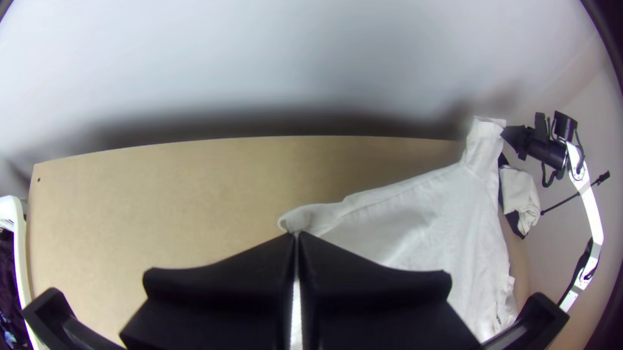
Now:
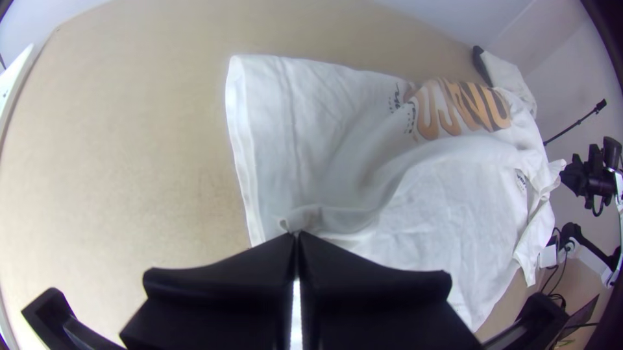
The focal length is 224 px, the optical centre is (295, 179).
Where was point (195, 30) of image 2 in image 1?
hidden
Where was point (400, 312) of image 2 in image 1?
on the gripper
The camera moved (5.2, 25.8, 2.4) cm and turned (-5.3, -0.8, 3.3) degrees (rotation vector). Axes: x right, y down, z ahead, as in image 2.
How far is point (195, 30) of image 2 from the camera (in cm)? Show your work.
Same point in image 1: hidden, so can't triangulate
Depth: about 18.0 cm
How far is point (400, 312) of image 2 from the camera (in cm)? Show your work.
Same point in image 1: it moves with the camera, so can't triangulate
Depth: about 3.8 cm
